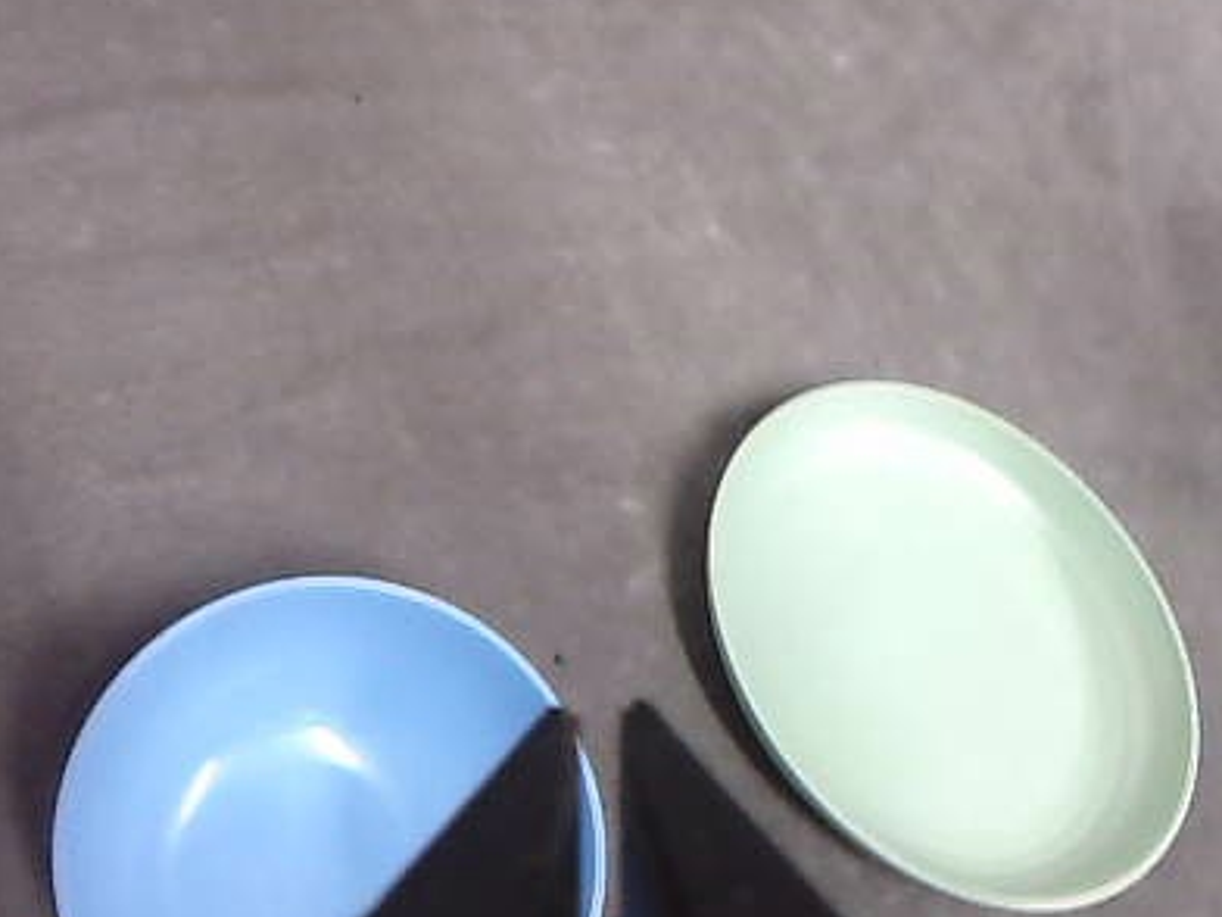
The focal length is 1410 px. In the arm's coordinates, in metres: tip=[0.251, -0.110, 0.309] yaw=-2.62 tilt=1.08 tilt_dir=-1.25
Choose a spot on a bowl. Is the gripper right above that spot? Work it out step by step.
Bowl: pixel (300, 734)
Going straight down, the gripper lands: below the picture
Offset right in the picture ≈ 0.005 m
Offset up in the picture ≈ 0.129 m
Picture right, in the arm's axes = (cos(yaw), sin(yaw)) = (cos(-2.62), sin(-2.62)) = (-0.867, -0.498)
Picture up, in the arm's axes = (-sin(yaw), cos(yaw)) = (0.498, -0.867)
Move = offset right · picture right + offset up · picture up = 0.005 · (-0.867, -0.498) + 0.129 · (0.498, -0.867) = (0.060, -0.114) m
New position = tip + move = (0.251, -0.110) + (0.060, -0.114) = (0.311, -0.224) m
Distance to move = √(0.060² + (-0.114)²) = 0.129 m
Lined up (within 0.02 m)? 0.129 ≥ 0.02, so no
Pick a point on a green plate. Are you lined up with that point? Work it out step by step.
Green plate: pixel (949, 640)
Going straight down, the gripper lands: below the picture
Offset right in the picture ≈ 0.238 m
Offset up in the picture ≈ 0.209 m
Picture right, in the arm's axes = (cos(yaw), sin(yaw)) = (cos(-2.62), sin(-2.62)) = (-0.867, -0.498)
Picture up, in the arm's axes = (-sin(yaw), cos(yaw)) = (0.498, -0.867)
Move = offset right · picture right + offset up · picture up = 0.238 · (-0.867, -0.498) + 0.209 · (0.498, -0.867) = (-0.102, -0.300) m
New position = tip + move = (0.251, -0.110) + (-0.102, -0.300) = (0.149, -0.410) m
Distance to move = √((-0.102)² + (-0.300)²) = 0.317 m
Lined up (within 0.02 m)? 0.317 ≥ 0.02, so no
